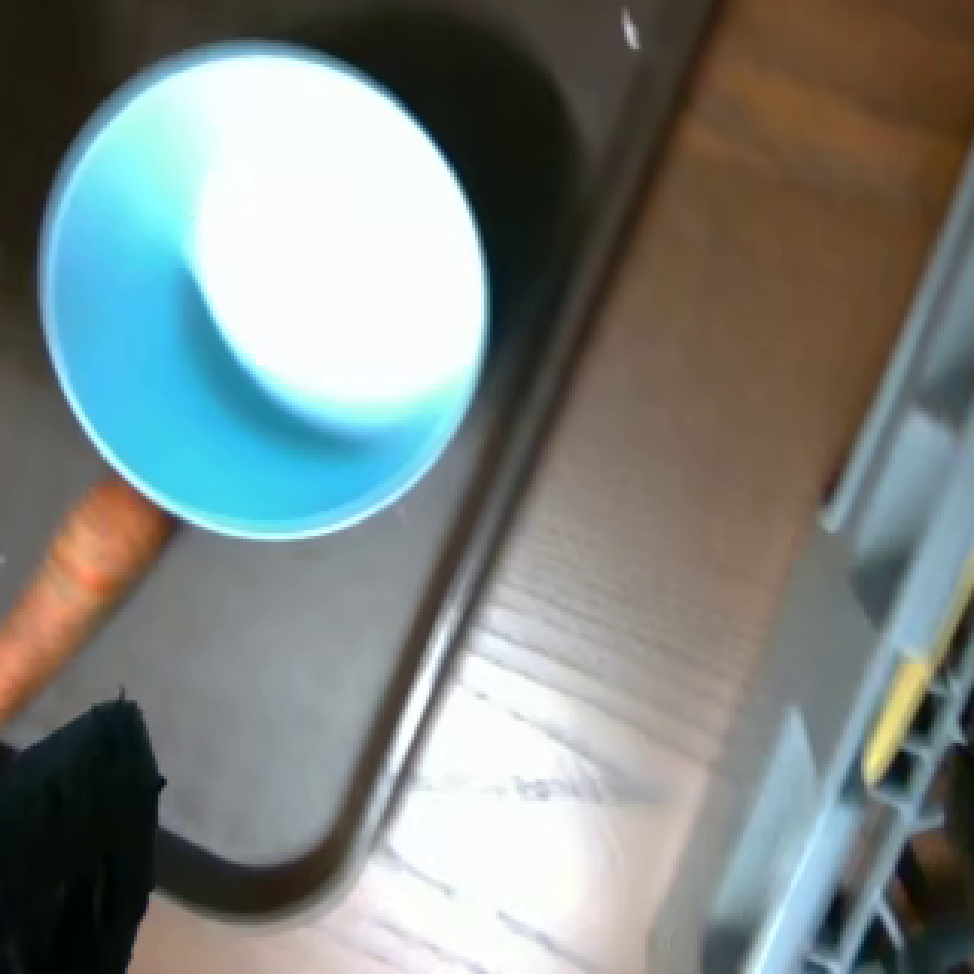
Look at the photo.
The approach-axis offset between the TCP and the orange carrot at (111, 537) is 174 mm.
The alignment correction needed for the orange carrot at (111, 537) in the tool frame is 125 mm left and 78 mm down.
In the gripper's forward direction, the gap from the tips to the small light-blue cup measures 178 mm.
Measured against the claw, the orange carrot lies left.
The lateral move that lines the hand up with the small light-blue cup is 79 mm left.
